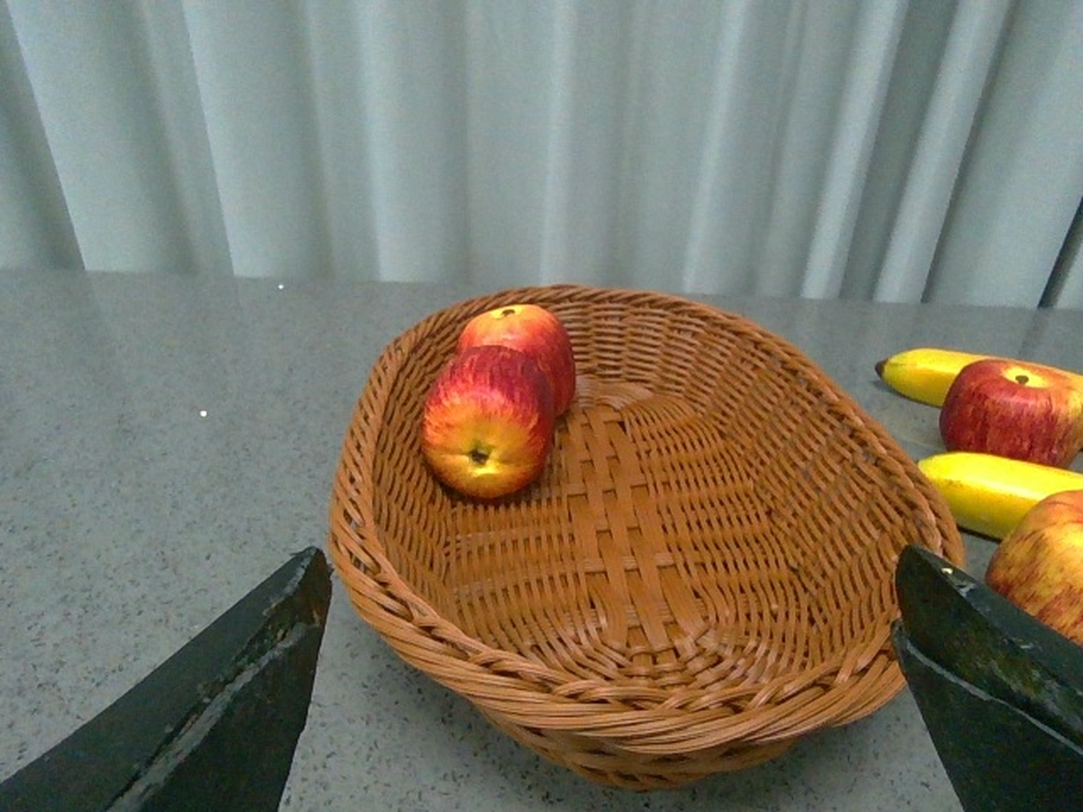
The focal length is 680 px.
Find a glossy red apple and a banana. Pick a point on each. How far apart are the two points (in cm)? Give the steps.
Glossy red apple: pixel (528, 329), depth ≈ 36.7 cm
Banana: pixel (987, 489), depth ≈ 33.5 cm
Offset across the image ≈ 24.5 cm
Depth offset = 36.7 - 33.5 = 3.2 cm
Straight-line distance = √(offset across the image² + depth offset²) = √(24.5² + 3.2²) = 24.7 cm
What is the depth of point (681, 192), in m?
0.64
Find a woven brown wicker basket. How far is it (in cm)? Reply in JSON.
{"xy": [674, 608], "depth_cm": 27.9}
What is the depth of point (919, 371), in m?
0.46
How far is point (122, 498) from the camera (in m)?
0.35
